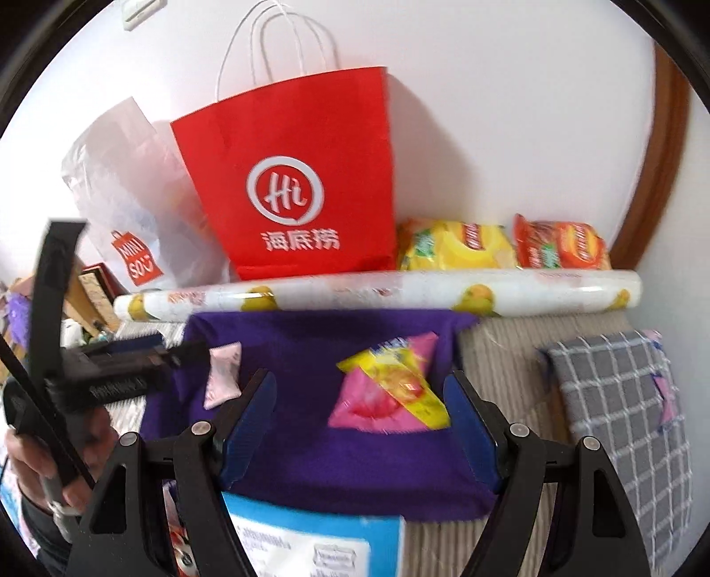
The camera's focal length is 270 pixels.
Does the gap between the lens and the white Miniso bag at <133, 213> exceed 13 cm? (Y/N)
Y.
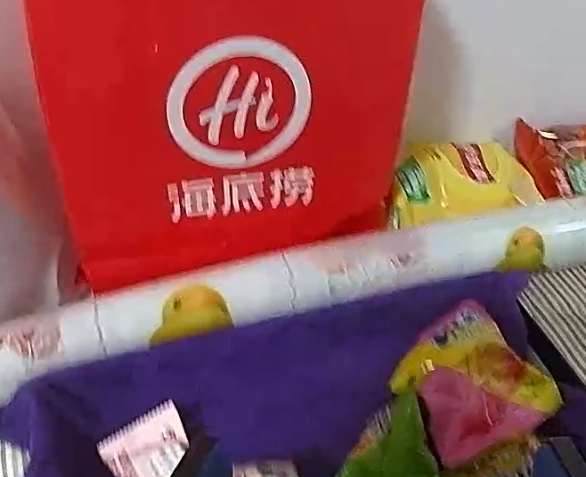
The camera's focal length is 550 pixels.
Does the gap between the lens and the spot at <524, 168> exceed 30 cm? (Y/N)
Y.
